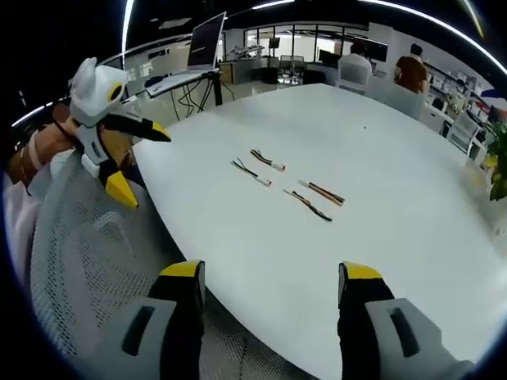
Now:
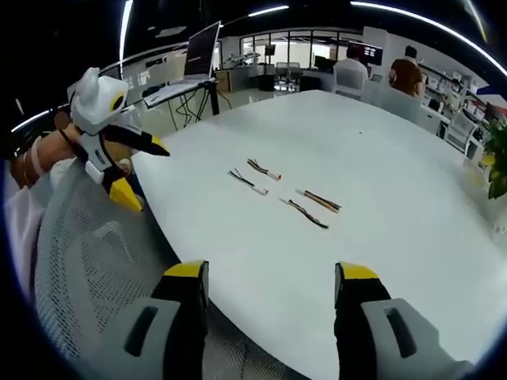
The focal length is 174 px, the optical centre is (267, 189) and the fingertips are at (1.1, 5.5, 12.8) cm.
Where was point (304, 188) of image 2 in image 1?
[308, 180]
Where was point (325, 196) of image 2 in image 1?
[328, 189]
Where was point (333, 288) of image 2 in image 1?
[337, 287]
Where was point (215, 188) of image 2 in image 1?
[217, 178]
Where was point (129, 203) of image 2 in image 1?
[124, 198]
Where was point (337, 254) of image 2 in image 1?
[339, 248]
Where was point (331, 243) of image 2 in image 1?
[334, 237]
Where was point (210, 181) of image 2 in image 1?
[212, 171]
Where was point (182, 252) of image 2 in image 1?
[182, 242]
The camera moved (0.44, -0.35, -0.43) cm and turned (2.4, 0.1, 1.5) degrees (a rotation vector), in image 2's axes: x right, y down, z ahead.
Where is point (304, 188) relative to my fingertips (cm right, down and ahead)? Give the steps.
In image 1: (308, 180)
Lens distortion: small
Without the rotation = (308, 180) rotated by (-2.4, -0.1, -1.5) degrees = (307, 186)
Shift in x = 307 - 304 = 3 px, too small to triangulate
Estimated depth ≈ 30.8 cm
Right of the camera ≈ 6.7 cm
Down from the camera ≈ -0.1 cm
From the fingertips = (right, down, depth) - fingertips = (6.7, -0.1, 30.8) - (1.1, 5.5, 12.8) = (5.6, -5.6, 18.0) cm
If I closed now, would that point be between the fingertips? no
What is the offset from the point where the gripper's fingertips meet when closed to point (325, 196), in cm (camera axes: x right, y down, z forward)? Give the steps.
In image 1: (328, 189)
Lens distortion: small
Without the rotation = (328, 189) rotated by (-2.4, -0.1, -1.5) degrees = (328, 195)
Shift in x = 328 - 325 = 3 px, too small to triangulate
Estimated depth ≈ 29.4 cm
Right of the camera ≈ 10.3 cm
Down from the camera ≈ 1.2 cm
From the fingertips = (right, down, depth) - fingertips = (10.3, 1.2, 29.4) - (1.1, 5.5, 12.8) = (9.2, -4.3, 16.6) cm
If I closed now, would that point be between the fingertips? no
